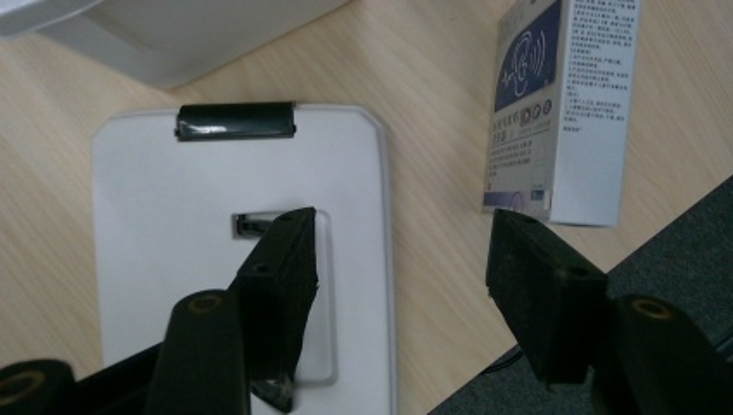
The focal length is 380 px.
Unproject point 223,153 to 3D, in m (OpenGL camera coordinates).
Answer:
(-0.083, 0.033, -0.221)

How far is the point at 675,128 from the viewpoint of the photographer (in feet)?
0.877

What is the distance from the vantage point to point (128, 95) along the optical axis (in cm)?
24.2

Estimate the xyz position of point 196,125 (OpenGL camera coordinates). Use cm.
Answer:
(-9.8, 4.9, -21.8)

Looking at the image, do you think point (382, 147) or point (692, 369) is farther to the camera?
point (382, 147)

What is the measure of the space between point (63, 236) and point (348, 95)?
0.209 meters

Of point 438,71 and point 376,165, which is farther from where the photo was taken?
point 438,71

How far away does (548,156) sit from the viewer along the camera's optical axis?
181 millimetres

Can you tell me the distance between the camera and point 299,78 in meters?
0.249

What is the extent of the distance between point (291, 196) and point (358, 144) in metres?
0.051

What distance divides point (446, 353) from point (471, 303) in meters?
0.039

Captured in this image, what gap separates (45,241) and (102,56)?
0.147 meters

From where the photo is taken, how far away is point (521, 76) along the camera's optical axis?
0.705 ft

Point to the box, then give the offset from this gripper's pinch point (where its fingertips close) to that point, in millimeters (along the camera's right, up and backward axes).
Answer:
(560,111), offset (82, 54, -62)

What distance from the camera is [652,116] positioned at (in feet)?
0.872

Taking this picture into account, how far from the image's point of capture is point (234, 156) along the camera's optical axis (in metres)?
0.222

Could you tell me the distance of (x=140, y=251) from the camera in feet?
0.727

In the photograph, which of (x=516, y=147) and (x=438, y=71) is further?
(x=438, y=71)
